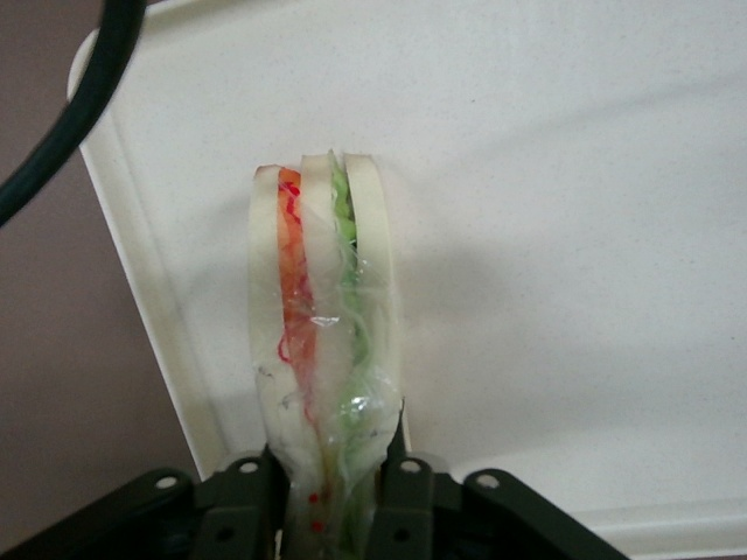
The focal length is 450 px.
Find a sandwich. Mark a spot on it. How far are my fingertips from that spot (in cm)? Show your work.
Where the fingertips would meet: at (343, 431), depth: about 16.3 cm
Sandwich: at (322, 340), depth: about 12.9 cm
Ahead = object depth - fingertip depth = 12.9 - 16.3 = -3.4 cm
Right of the fingertips: about -0.3 cm
Down from the fingertips: about -3.7 cm
Straight-line distance = sqrt(ahead^2 + right^2 + down^2) = sqrt((-3.4)^2 + (-0.3)^2 + (-3.7)^2) = 5.0 cm
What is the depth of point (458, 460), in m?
0.212
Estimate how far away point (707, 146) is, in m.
0.166
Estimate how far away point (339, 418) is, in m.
0.121
